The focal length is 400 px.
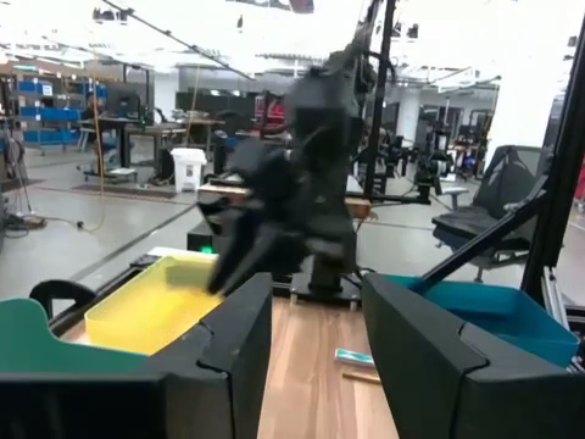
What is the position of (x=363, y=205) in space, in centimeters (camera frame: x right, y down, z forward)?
(32.6, -6.4, 181.4)

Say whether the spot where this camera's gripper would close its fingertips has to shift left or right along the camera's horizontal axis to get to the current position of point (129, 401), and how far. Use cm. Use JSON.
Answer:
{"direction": "left", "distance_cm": 2.3}

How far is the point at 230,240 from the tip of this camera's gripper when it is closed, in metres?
0.272

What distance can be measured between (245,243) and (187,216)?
13.695 feet

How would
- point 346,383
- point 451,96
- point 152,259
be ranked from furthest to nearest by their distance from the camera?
point 451,96
point 152,259
point 346,383

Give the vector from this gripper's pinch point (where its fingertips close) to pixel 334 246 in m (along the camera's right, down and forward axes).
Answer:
(0.030, 0.005, 0.254)

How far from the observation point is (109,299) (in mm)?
541

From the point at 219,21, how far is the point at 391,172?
12.110 feet

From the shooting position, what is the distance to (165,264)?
719 mm

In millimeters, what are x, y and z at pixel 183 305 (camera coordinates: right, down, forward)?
(-187, 147, 672)

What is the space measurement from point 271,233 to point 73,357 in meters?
0.258

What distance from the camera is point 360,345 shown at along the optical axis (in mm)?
596

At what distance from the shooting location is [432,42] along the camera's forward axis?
187.89 inches

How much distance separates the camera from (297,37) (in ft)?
16.593

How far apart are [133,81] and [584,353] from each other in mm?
5697

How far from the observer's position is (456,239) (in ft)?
8.153

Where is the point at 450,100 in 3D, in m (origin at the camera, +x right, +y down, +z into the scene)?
(1.971, -1.484, 4.948)

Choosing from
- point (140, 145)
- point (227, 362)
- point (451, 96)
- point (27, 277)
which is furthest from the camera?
point (140, 145)

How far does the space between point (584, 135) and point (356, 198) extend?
1.366m

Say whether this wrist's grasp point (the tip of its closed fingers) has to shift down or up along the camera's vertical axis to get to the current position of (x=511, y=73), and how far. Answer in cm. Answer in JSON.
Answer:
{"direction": "up", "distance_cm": 163.3}

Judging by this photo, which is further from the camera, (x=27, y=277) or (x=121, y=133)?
(x=121, y=133)

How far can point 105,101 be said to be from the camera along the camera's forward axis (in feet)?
17.219

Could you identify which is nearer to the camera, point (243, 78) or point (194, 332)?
point (194, 332)

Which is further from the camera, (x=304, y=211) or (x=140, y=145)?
(x=140, y=145)

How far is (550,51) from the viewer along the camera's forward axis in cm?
404.9

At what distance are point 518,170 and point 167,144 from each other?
4.499 m

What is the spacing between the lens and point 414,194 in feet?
6.605
